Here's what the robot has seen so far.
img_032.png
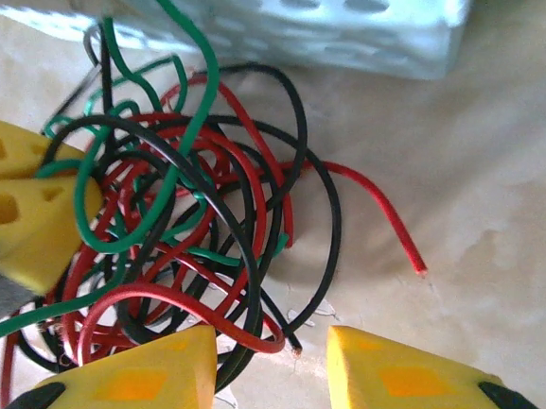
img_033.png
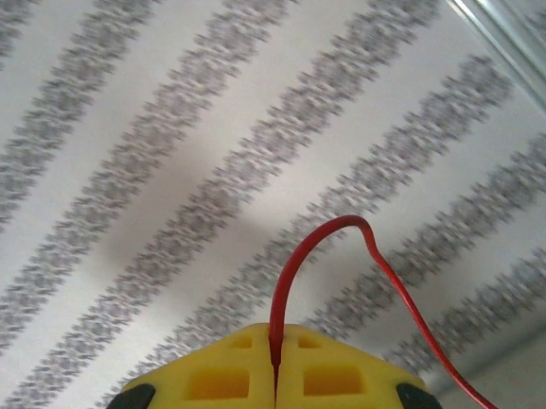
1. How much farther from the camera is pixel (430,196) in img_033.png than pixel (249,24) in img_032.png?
16.1 inches
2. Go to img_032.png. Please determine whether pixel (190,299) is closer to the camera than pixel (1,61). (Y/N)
Y
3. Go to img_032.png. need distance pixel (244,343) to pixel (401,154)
3.1 inches
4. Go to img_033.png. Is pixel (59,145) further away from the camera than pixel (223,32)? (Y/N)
Y
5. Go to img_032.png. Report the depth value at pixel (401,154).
4.9 inches
